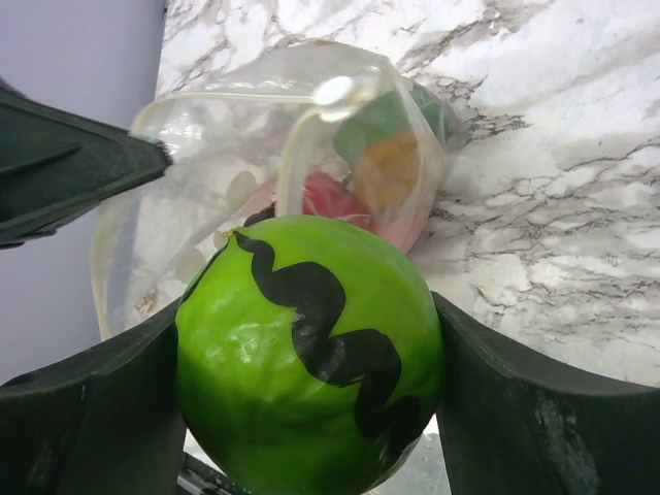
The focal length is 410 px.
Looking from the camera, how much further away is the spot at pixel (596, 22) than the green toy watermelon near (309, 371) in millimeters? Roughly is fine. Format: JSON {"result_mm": 207}
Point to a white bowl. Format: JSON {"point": null}
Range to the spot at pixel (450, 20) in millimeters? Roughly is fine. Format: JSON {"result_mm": 358}
